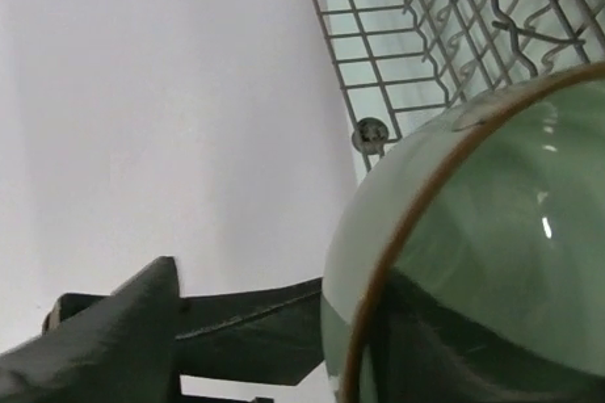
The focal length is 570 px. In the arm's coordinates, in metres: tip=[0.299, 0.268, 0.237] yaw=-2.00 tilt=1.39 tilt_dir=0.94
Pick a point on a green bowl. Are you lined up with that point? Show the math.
Green bowl: at (525, 267)
Where the gripper would land if it went straight down: (558, 228)
Error right in the image ~ 0.001 m
Error up in the image ~ -0.013 m
Image right, in the arm's axes = (cos(yaw), sin(yaw)) = (cos(-2.00), sin(-2.00)) = (-0.416, -0.909)
Image up, in the arm's axes = (-sin(yaw), cos(yaw)) = (0.909, -0.416)
Move = error right * image right + error up * image up = 0.001 * (-0.416, -0.909) + (-0.013) * (0.909, -0.416) = (-0.012, 0.004) m
Target = tip + move = (0.299, 0.268) + (-0.012, 0.004) = (0.287, 0.272) m
Length of the move = sqrt((-0.012)**2 + 0.004**2) = 0.013 m
Lined up (within 0.02 m)? 0.013 < 0.02, so yes
